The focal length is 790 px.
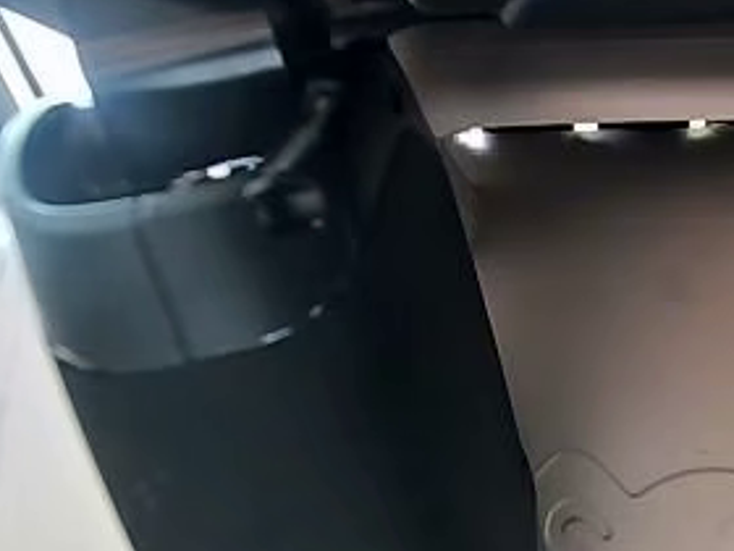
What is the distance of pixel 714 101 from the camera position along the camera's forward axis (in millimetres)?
65

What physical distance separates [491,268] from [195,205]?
0.134 feet

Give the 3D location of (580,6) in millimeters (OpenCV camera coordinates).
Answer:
(16, -20, 58)

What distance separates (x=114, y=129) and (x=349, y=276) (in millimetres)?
21

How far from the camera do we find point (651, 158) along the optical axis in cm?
8.6

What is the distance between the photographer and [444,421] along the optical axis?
6.3 cm

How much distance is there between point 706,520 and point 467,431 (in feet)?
0.121

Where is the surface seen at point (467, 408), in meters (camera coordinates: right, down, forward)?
(0.009, 0.011, 0.067)

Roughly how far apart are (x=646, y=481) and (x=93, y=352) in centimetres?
5.8

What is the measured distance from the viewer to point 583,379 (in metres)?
0.085

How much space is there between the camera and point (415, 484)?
61 mm

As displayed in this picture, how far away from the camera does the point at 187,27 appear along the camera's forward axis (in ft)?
0.197

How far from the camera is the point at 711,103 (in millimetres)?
66

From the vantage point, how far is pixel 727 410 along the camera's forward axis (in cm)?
8.1

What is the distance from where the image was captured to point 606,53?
0.219 feet

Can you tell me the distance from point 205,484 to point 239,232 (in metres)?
0.019

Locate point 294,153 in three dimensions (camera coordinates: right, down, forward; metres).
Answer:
(-0.005, -0.008, 0.056)

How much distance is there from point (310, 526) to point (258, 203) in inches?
0.96
